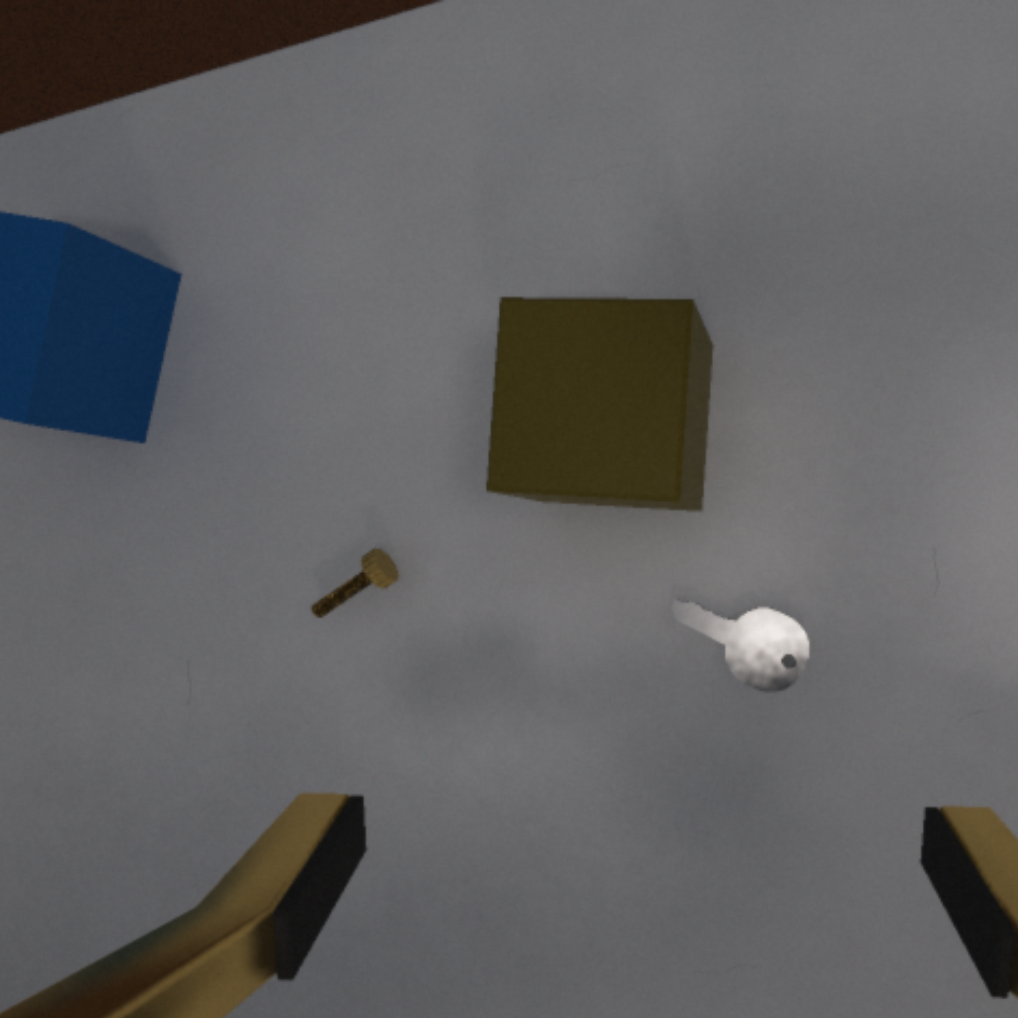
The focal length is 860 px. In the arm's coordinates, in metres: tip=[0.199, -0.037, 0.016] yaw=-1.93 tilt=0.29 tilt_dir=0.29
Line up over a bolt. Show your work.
Bolt: at (375, 573)
Going straight down, the gripper lands at: (710, 710)
Offset right in the picture ≈ -0.099 m
Offset up in the picture ≈ 0.038 m
Picture right, in the arm's axes = (cos(yaw), sin(yaw)) = (cos(-1.93), sin(-1.93)) = (-0.352, -0.936)
Picture up, in the arm's axes = (-sin(yaw), cos(yaw)) = (0.936, -0.352)
Move = offset right × picture right + offset up × picture up = -0.099 × (-0.352, -0.936) + 0.038 × (0.936, -0.352) = (0.070, 0.079) m
New position = tip + move = (0.199, -0.037) + (0.070, 0.079) = (0.269, 0.042) m
Distance to move = √(0.070² + 0.079²) = 0.106 m
Lined up before the move (within 0.02 m)? 0.106 ≥ 0.02, so no
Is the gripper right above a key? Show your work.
Key: at (754, 642)
Going straight down, the gripper lands at: (710, 710)
Offset right in the picture ≈ 0.013 m
Offset up in the picture ≈ 0.020 m
Picture right, in the arm's axes = (cos(yaw), sin(yaw)) = (cos(-1.93), sin(-1.93)) = (-0.352, -0.936)
Picture up, in the arm's axes = (-sin(yaw), cos(yaw)) = (0.936, -0.352)
Move = offset right × picture right + offset up × picture up = 0.013 × (-0.352, -0.936) + 0.020 × (0.936, -0.352) = (0.014, -0.019) m
New position = tip + move = (0.199, -0.037) + (0.014, -0.019) = (0.213, -0.056) m
Distance to move = √(0.014² + (-0.019)²) = 0.024 m
Lined up (within 0.02 m)? 0.024 ≥ 0.02, so no
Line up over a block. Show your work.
Block: at (54, 328)
Going straight down, the gripper lands at: (710, 710)
Offset right in the picture ≈ -0.183 m
Offset up in the picture ≈ 0.106 m
Picture right, in the arm's axes = (cos(yaw), sin(yaw)) = (cos(-1.93), sin(-1.93)) = (-0.352, -0.936)
Picture up, in the arm's axes = (-sin(yaw), cos(yaw)) = (0.936, -0.352)
Move = offset right × picture right + offset up × picture up = -0.183 × (-0.352, -0.936) + 0.106 × (0.936, -0.352) = (0.164, 0.134) m
New position = tip + move = (0.199, -0.037) + (0.164, 0.134) = (0.363, 0.097) m
Distance to move = √(0.164² + 0.134²) = 0.212 m
Lined up before the move (within 0.02 m)? 0.212 ≥ 0.02, so no
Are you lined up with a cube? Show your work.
Cube: at (601, 403)
Going straight down, the gripper lands at: (710, 710)
Offset right in the picture ≈ -0.022 m
Offset up in the picture ≈ 0.081 m
Picture right, in the arm's axes = (cos(yaw), sin(yaw)) = (cos(-1.93), sin(-1.93)) = (-0.352, -0.936)
Picture up, in the arm's axes = (-sin(yaw), cos(yaw)) = (0.936, -0.352)
Move = offset right × picture right + offset up × picture up = -0.022 × (-0.352, -0.936) + 0.081 × (0.936, -0.352) = (0.084, -0.008) m
New position = tip + move = (0.199, -0.037) + (0.084, -0.008) = (0.283, -0.045) m
Distance to move = √(0.084² + (-0.008)²) = 0.084 m
Lined up (within 0.02 m)? 0.084 ≥ 0.02, so no
